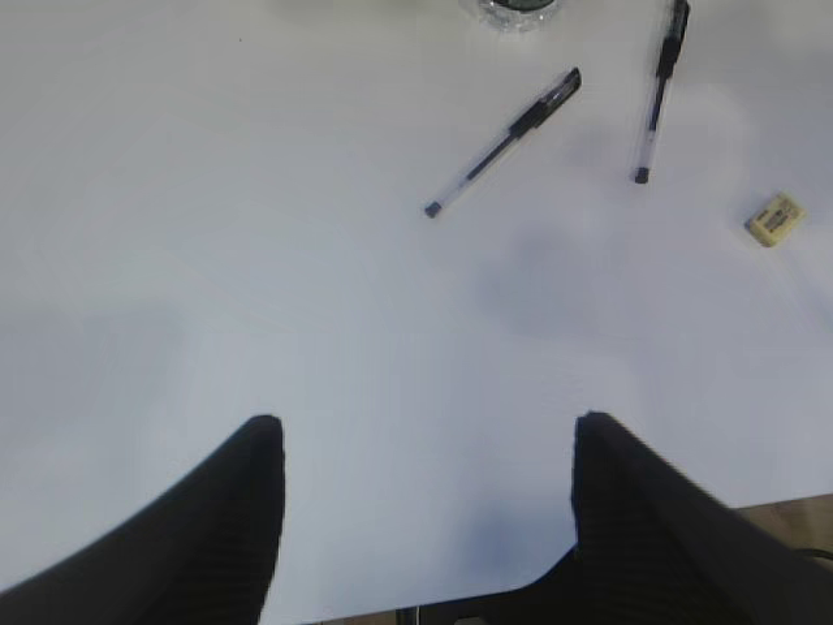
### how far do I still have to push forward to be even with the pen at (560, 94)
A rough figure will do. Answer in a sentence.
I'd say 360 millimeters.

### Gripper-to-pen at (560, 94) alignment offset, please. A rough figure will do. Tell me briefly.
Just 94 millimeters right and 40 millimeters up.

